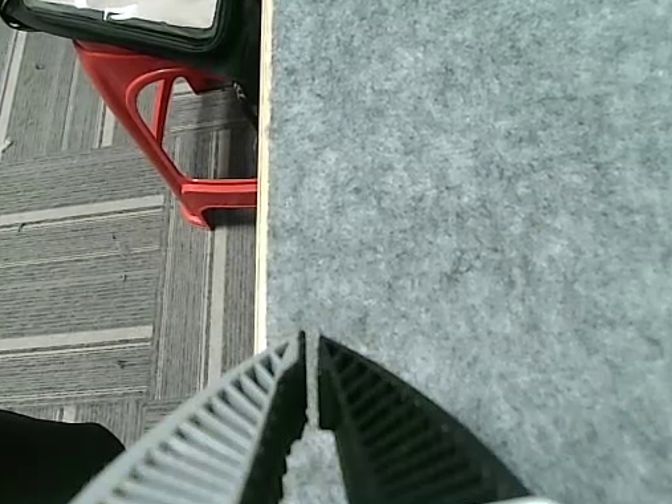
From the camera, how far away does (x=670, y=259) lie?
15.5cm

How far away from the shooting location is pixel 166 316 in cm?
124.9

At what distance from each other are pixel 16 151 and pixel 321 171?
1.540 m

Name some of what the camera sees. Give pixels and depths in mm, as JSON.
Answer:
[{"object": "grey counter", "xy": [530, 191], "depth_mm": 171}]

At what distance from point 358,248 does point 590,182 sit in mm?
69

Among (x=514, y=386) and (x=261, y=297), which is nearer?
(x=514, y=386)

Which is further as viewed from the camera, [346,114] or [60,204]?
[60,204]

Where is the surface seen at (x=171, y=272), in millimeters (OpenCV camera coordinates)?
(-348, 43, 1281)

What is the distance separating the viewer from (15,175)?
1.473m

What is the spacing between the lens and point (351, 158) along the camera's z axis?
0.190m

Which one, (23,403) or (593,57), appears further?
(23,403)

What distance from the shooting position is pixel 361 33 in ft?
0.676

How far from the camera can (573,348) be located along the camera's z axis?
0.153 m

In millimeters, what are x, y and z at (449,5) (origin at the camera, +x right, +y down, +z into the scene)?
(39, -83, 201)

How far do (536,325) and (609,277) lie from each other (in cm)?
2.3

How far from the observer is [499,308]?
0.532 ft

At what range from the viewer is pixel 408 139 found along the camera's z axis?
0.613 ft

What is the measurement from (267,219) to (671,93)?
4.95 inches
